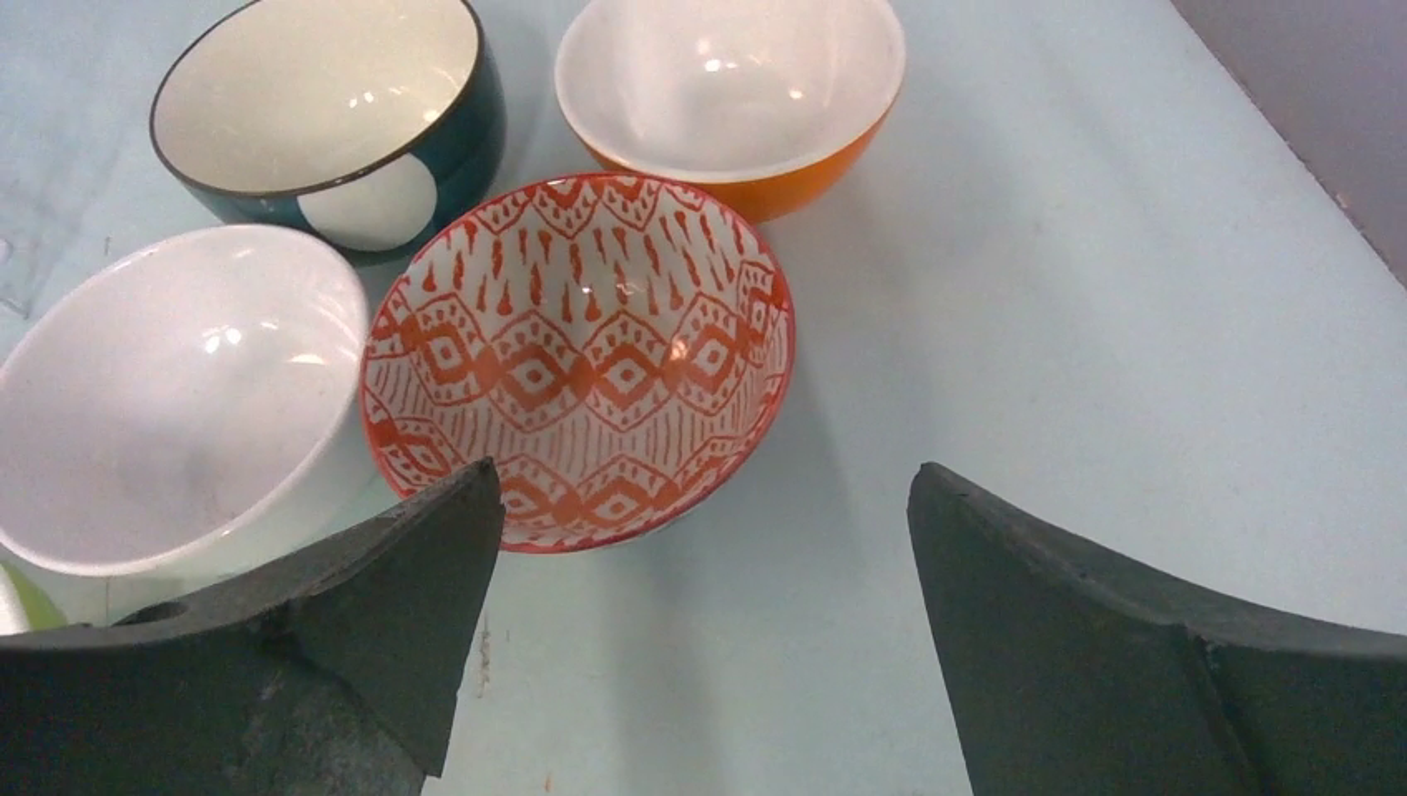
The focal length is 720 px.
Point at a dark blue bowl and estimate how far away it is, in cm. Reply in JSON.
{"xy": [329, 100], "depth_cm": 28.0}
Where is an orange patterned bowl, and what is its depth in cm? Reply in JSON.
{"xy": [583, 340], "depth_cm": 23.3}
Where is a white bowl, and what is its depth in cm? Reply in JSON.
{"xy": [183, 448], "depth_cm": 24.3}
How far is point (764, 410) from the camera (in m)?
0.173
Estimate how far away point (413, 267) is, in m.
0.204
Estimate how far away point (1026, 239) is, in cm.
26.1
